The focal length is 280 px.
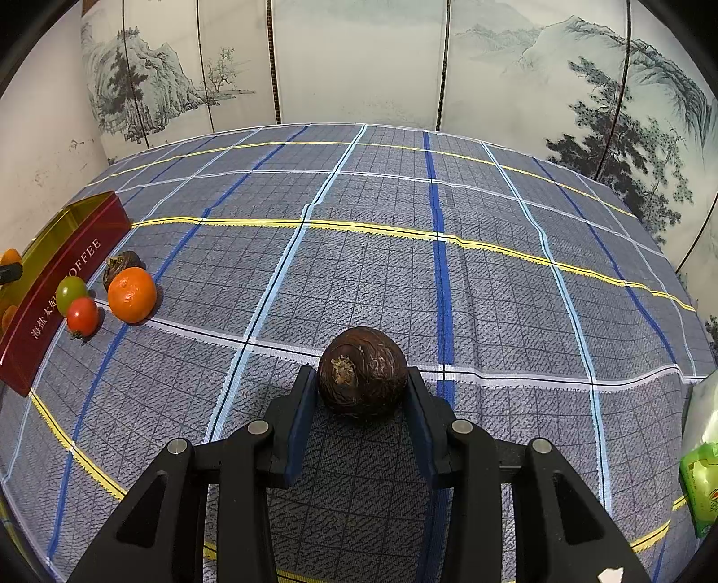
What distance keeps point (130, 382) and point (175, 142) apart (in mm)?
637

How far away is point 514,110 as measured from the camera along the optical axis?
509 millimetres

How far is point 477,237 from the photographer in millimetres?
198

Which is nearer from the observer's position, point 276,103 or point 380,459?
point 380,459

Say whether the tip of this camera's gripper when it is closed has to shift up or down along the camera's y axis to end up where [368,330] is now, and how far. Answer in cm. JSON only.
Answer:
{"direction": "up", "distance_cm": 2.6}

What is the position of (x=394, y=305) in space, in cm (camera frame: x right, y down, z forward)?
(2.1, 0.0, 15.6)

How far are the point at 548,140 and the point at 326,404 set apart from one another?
827 mm

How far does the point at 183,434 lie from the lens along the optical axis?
0.345 feet

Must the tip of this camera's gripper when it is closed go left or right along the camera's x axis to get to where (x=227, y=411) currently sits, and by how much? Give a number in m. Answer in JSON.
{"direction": "left", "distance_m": 0.063}

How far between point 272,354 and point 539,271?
0.635 feet

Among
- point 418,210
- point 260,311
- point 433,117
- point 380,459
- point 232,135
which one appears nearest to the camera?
point 380,459

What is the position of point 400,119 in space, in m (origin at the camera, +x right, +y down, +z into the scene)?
(0.127, -0.538, 0.660)

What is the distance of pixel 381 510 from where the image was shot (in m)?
0.09

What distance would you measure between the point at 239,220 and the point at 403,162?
20.0 centimetres

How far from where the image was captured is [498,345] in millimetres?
137

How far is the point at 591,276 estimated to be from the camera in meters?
0.18

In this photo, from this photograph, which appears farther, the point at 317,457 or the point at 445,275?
the point at 445,275

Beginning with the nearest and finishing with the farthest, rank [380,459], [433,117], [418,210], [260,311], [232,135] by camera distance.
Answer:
[380,459] < [260,311] < [418,210] < [232,135] < [433,117]

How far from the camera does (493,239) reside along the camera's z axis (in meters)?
0.20

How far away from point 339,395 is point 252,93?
1015 mm

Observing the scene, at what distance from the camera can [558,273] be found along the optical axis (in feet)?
0.58

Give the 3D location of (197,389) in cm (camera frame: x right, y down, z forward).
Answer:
(-8.3, 4.4, 12.1)

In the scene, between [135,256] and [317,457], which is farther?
[135,256]

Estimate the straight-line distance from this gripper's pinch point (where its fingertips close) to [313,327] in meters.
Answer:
0.04

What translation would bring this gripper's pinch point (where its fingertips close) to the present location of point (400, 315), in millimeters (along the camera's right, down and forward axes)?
(23, -31, 22)

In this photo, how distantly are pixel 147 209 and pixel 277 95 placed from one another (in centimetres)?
66.1

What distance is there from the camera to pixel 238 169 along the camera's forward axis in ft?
0.96
